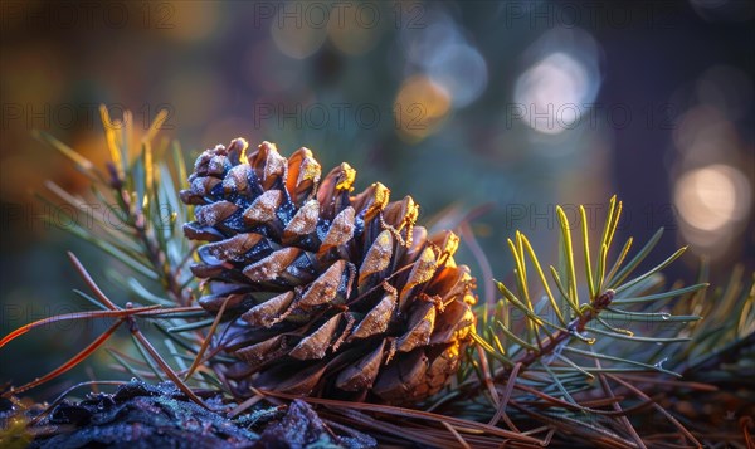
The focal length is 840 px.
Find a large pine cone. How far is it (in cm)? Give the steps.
Pixel: (325, 279)
Opposite edges: (189, 179), (453, 372)
Size in pixels = sqrt((453 - 189)^2 + (372 - 179)^2) = 327 px
Real size: about 8.2 cm
Depth = focal length * real size / size in pixels = 840 * 8.2 / 327 = 21.1 cm
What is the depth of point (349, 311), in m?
0.210
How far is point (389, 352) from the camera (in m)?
0.206
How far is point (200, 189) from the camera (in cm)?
21.2
